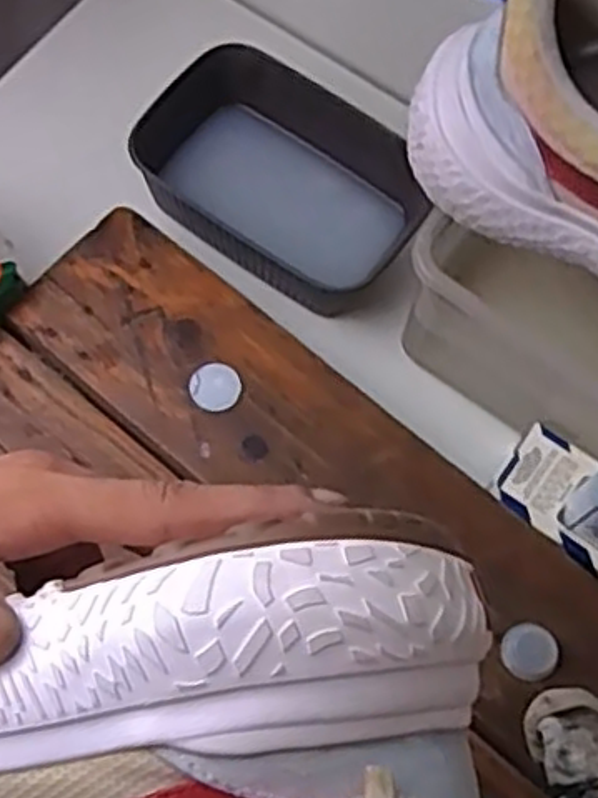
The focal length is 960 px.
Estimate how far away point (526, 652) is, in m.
0.470
